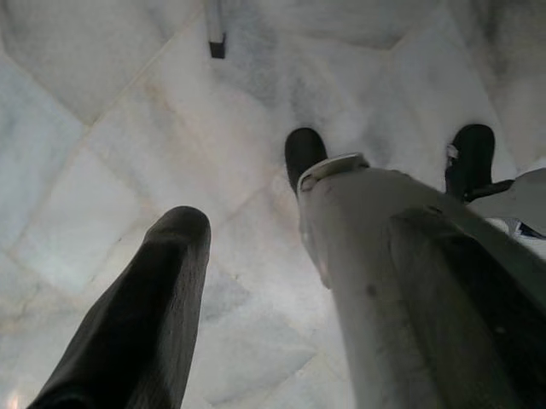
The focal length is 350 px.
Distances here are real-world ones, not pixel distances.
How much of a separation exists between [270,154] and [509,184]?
1.121 feet

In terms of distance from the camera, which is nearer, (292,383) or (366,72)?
(366,72)

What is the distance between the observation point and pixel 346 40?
0.532 meters

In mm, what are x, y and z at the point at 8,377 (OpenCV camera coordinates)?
(-521, 338, 665)

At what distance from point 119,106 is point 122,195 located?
0.147 metres

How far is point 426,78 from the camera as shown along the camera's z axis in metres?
0.547

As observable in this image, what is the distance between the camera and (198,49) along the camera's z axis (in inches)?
20.96

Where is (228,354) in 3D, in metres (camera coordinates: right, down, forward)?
(-0.094, 0.289, 0.655)

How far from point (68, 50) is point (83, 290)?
1.332 ft

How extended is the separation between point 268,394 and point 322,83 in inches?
23.09

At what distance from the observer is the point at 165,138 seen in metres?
0.564

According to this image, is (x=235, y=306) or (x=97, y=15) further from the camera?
(x=235, y=306)

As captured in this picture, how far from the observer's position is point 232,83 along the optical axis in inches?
21.46

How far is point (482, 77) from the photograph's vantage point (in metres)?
0.548

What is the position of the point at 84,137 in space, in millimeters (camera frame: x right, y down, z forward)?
(-315, -106, 563)

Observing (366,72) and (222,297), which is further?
(222,297)

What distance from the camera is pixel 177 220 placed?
3.50 inches

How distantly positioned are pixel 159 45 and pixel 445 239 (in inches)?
22.05

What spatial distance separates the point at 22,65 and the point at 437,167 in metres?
0.684

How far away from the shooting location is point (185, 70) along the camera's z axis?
1.770ft

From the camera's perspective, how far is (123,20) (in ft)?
1.712
